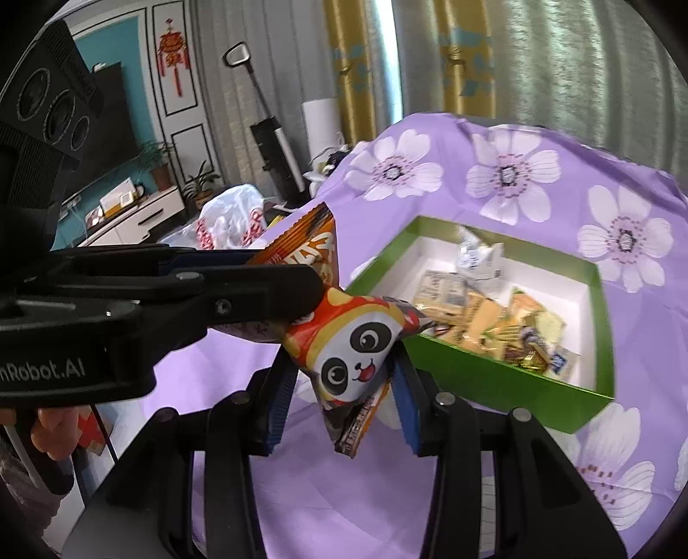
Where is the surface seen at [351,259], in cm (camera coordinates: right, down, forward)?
(0.9, -3.3, 40.3)

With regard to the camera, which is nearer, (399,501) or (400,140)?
(399,501)

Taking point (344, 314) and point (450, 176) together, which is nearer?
point (344, 314)

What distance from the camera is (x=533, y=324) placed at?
176mm

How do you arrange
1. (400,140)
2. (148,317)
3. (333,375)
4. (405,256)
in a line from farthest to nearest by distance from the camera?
(400,140) → (405,256) → (333,375) → (148,317)

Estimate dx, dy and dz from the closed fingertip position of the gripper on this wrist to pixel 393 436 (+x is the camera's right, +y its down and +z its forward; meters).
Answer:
(0.040, 0.097, 0.066)

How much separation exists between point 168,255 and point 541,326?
29.4 cm

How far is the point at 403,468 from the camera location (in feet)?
0.558

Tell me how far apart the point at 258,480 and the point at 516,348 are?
238 mm

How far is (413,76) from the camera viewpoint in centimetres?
78.5

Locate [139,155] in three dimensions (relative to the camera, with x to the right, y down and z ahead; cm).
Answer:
(-161.9, -98.4, 141.8)

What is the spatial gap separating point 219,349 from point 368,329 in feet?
0.864

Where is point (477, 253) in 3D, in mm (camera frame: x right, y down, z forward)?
(164, -33, 297)

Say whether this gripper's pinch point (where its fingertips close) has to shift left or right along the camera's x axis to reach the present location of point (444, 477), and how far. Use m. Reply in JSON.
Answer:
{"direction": "right", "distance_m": 0.022}

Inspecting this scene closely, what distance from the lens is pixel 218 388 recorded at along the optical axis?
0.792 ft

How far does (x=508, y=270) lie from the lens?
31.3 cm

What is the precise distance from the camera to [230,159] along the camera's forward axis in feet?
6.330

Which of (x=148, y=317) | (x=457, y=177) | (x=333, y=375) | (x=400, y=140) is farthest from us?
(x=400, y=140)

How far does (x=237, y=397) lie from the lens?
73 mm

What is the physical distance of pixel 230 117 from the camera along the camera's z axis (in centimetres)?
160.5

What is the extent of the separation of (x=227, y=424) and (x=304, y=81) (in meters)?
1.502

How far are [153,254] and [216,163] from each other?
8.065ft

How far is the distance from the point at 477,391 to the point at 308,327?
0.185 meters

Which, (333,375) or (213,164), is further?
(213,164)

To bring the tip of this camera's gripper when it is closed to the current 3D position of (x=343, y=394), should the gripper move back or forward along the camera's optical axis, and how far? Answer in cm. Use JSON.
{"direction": "back", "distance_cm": 4.3}

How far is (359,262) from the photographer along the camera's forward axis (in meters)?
0.392

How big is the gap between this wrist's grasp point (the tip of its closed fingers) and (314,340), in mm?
49
